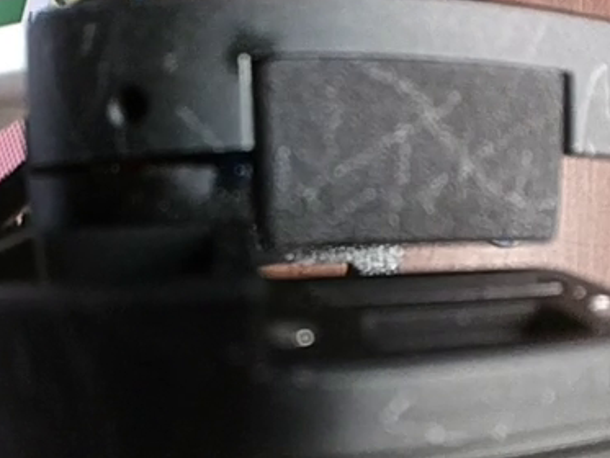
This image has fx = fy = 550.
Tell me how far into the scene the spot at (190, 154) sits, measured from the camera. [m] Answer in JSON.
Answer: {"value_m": 0.044}
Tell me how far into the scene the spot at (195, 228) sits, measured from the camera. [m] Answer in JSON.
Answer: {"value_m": 0.045}
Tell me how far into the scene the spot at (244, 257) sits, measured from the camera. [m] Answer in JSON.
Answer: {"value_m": 0.045}
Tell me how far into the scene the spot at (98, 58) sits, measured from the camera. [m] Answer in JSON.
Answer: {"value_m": 0.041}
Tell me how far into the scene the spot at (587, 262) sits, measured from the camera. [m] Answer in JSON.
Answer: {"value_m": 0.291}
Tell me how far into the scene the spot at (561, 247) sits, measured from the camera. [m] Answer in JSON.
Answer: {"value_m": 0.291}
